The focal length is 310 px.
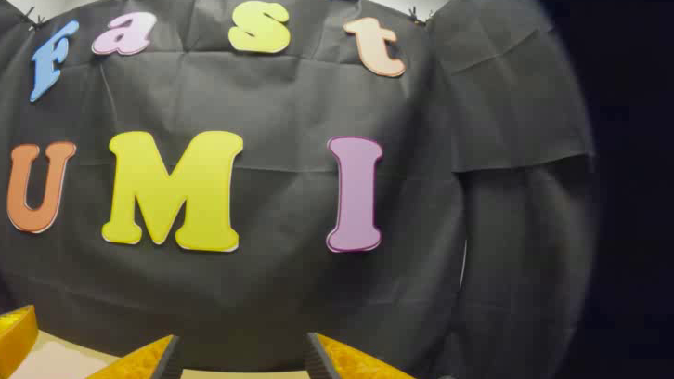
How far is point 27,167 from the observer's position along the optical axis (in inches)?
22.88

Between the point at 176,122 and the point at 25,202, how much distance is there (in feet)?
1.922

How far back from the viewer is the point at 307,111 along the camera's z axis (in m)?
0.851

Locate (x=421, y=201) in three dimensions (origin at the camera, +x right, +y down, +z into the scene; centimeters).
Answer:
(26.7, 3.2, 93.7)

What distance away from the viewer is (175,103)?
735 millimetres

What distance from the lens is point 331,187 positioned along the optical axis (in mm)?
828

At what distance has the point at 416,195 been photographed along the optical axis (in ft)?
3.068

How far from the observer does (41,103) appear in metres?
0.617

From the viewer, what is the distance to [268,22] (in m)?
0.863

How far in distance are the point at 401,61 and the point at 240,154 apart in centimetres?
68.8

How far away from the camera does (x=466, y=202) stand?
100.5 centimetres

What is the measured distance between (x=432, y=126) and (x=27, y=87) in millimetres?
1440

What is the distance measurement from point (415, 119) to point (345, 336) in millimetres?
788

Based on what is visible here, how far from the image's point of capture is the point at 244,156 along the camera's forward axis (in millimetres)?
772

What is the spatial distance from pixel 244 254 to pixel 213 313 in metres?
0.206

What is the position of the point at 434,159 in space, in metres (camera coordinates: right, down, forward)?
(0.332, -0.120, 0.983)

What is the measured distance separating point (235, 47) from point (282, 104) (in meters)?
0.264

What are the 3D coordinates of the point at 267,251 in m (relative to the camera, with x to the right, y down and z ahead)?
(-0.174, 0.178, 0.754)
